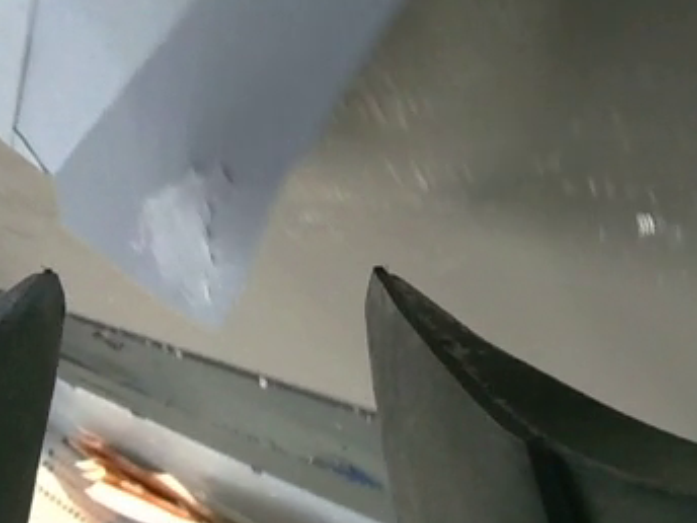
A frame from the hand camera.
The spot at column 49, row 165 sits 23.9 cm from the camera.
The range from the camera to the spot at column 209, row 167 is 18.7 cm.
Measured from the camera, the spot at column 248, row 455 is 42.8 cm away.
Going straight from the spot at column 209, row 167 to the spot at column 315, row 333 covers 7.6 cm.
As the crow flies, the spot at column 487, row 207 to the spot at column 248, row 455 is 31.1 cm.
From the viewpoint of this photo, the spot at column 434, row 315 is 12.3 cm away.
